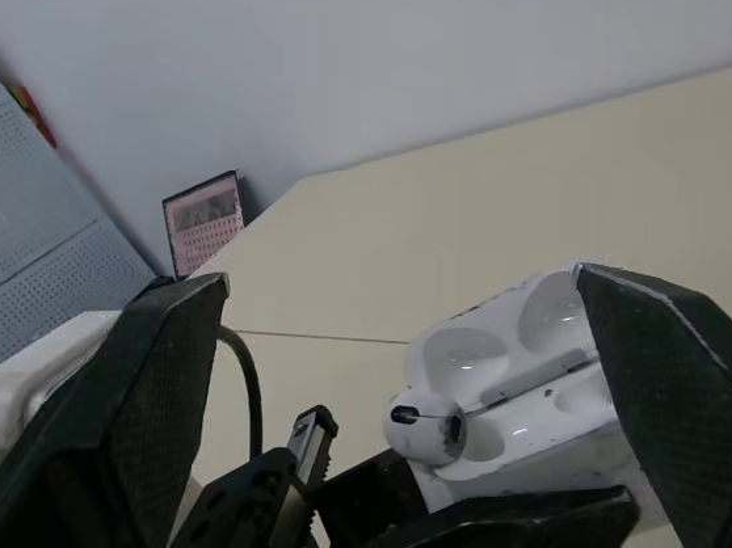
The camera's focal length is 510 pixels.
* **the earbud at (425, 426) distance to camera:** 4.3in
* **the earbud at (425, 426) grip opening:** 0.7in
